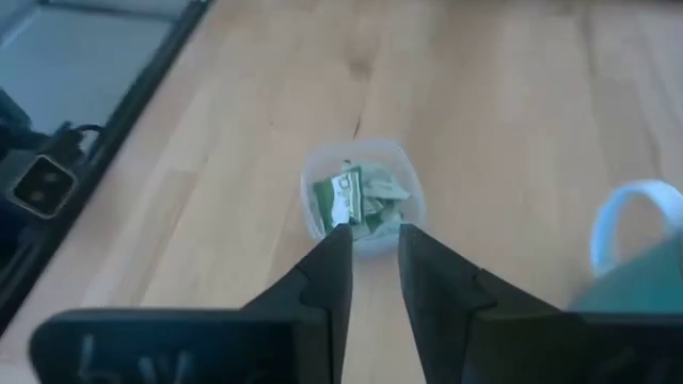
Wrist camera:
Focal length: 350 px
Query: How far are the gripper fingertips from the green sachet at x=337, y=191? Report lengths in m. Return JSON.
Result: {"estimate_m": 0.150}
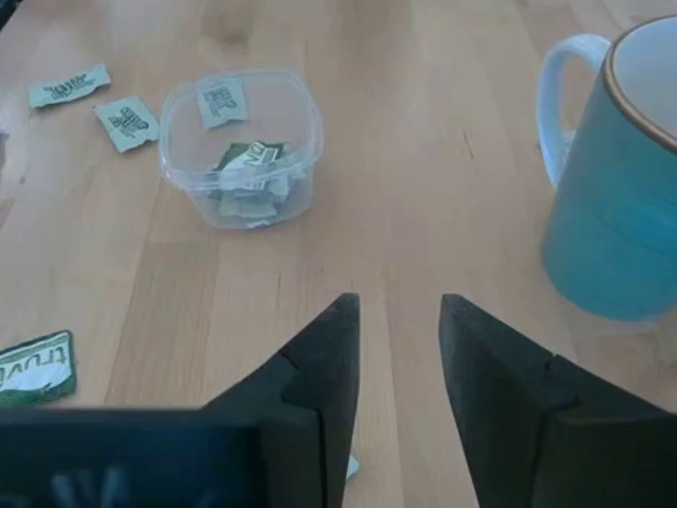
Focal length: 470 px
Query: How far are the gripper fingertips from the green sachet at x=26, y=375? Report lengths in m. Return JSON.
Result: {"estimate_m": 0.215}
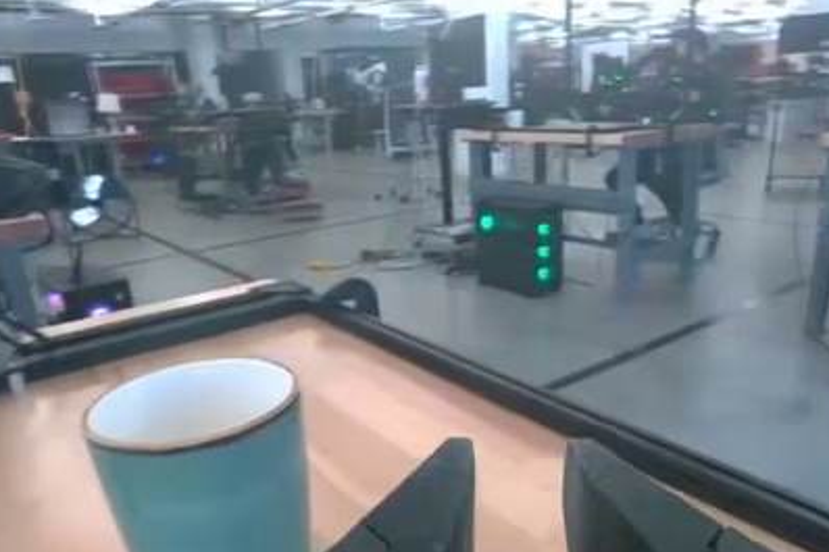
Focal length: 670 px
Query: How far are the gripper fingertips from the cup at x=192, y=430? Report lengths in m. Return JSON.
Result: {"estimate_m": 0.201}
